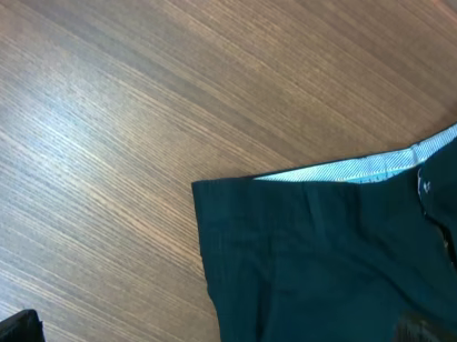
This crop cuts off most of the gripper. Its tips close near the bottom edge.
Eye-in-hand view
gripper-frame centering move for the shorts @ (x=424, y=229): Right by 20.2 cm, down by 11.0 cm.
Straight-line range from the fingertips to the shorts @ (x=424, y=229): 33.1 cm.
